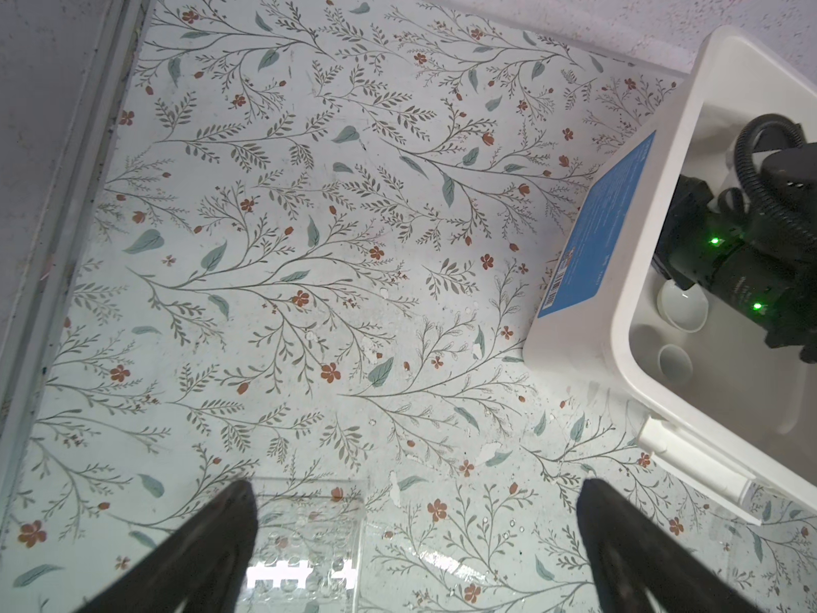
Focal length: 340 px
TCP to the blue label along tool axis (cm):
25
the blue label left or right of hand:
right
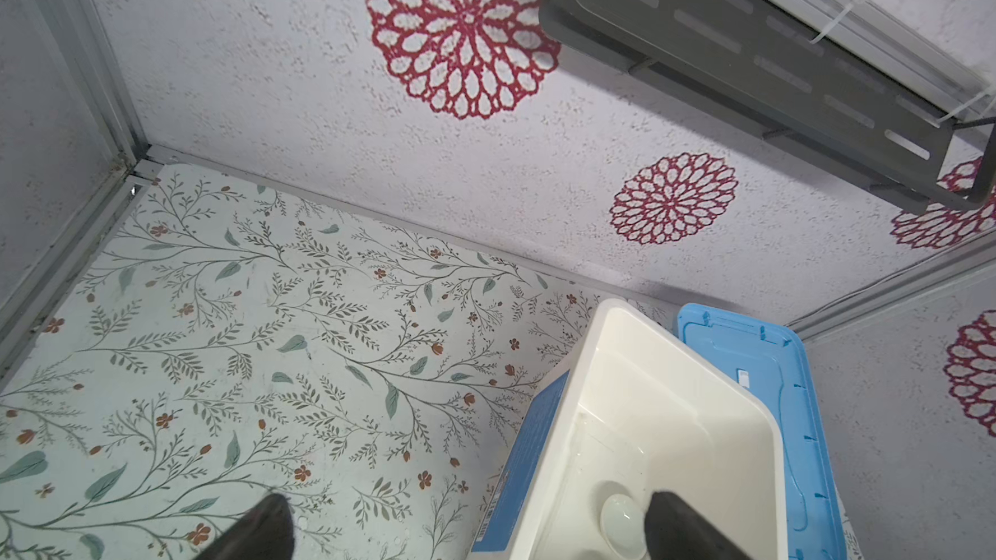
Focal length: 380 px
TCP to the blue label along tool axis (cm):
19
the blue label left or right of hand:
right
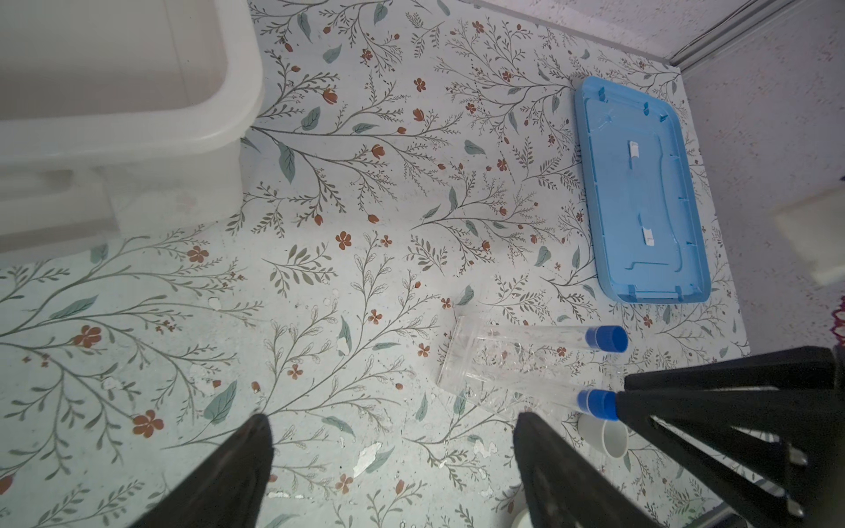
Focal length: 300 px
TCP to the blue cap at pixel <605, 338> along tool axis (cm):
8
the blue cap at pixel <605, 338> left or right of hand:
right
